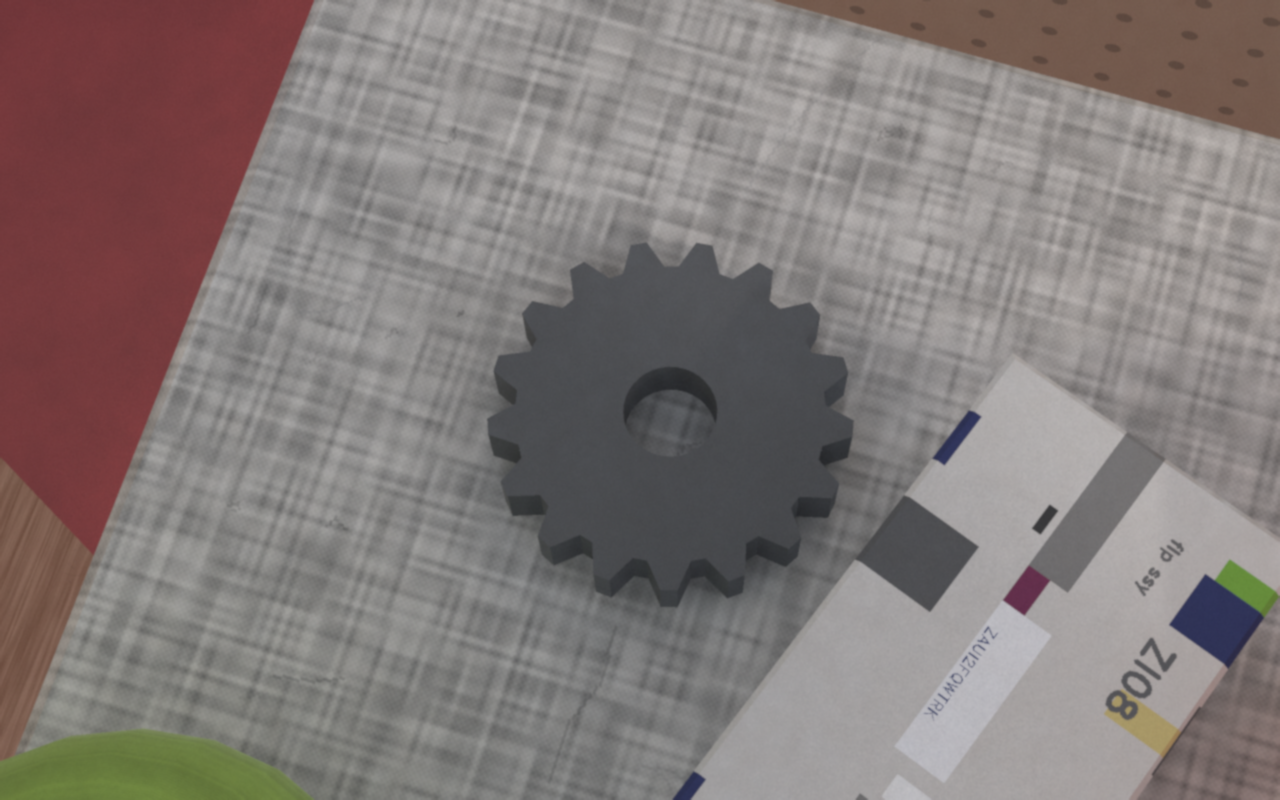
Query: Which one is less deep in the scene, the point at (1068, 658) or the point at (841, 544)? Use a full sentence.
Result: Of the point at (1068, 658) and the point at (841, 544), the camera is closer to the point at (1068, 658).
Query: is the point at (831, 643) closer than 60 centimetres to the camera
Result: yes
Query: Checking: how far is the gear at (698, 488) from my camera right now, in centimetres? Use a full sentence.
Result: The camera is separated from the gear at (698, 488) by 32.5 centimetres.
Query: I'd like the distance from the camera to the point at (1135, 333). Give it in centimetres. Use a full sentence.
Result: The range from the camera to the point at (1135, 333) is 34.2 centimetres.
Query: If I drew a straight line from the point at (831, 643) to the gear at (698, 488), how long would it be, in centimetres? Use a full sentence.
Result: As the crow flies, the point at (831, 643) to the gear at (698, 488) is 4.3 centimetres.
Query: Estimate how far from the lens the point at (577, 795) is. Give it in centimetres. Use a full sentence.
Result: From the lens, the point at (577, 795) is about 32.2 centimetres away.
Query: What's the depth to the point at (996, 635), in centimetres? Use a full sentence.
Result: The point at (996, 635) is at a depth of 28.9 centimetres.
